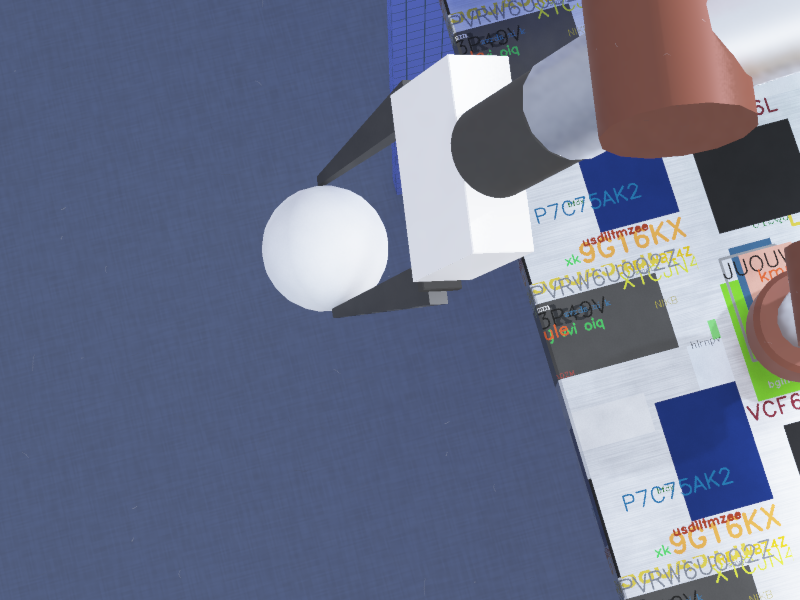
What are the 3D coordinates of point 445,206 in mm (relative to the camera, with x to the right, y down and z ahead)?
(20, -41, 775)

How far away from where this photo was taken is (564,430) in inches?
81.43

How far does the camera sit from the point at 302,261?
90.5 cm

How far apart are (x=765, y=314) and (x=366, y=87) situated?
1042 millimetres

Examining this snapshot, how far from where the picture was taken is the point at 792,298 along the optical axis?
1.134 metres

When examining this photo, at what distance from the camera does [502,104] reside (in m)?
0.715

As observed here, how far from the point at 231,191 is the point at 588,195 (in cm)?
93.8

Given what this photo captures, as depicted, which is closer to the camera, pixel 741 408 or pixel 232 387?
pixel 741 408

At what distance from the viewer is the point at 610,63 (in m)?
0.625

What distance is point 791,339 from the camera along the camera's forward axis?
120.0cm

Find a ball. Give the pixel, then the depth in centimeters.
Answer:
[324,247], 90.2 centimeters

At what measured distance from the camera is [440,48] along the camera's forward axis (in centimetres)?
172.4

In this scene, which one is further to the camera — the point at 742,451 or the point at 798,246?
the point at 742,451

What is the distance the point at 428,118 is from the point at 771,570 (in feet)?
1.807

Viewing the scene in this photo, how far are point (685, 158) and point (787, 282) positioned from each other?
0.407ft

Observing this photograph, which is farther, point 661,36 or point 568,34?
point 568,34

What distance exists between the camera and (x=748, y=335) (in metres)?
1.235

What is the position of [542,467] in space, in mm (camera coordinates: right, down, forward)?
(166, 195, 2058)
